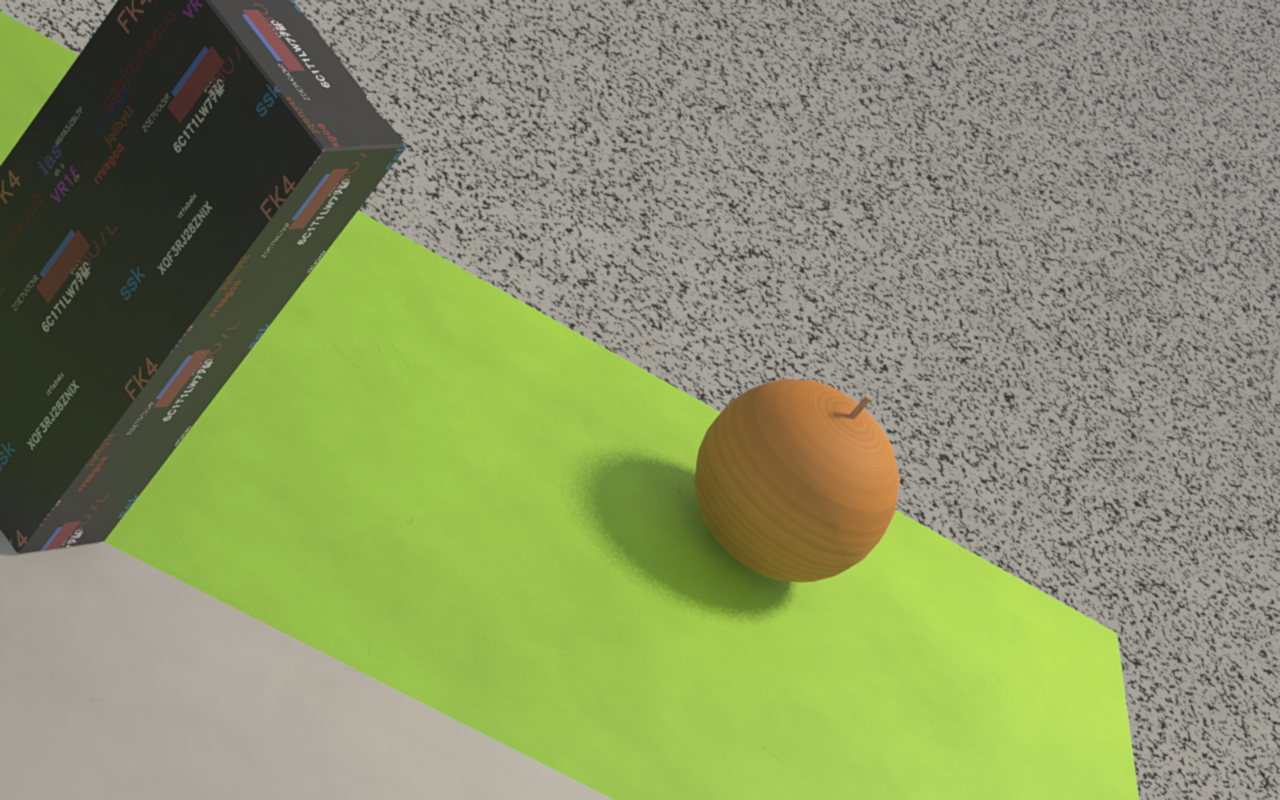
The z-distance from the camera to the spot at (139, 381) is 1.4 meters.
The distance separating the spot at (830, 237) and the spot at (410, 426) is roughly 2.0 meters.
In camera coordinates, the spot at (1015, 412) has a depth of 3.5 meters.
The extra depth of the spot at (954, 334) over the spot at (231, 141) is 2.2 meters.
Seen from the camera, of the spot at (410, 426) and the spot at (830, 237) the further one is the spot at (830, 237).
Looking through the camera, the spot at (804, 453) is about 1.6 meters away.
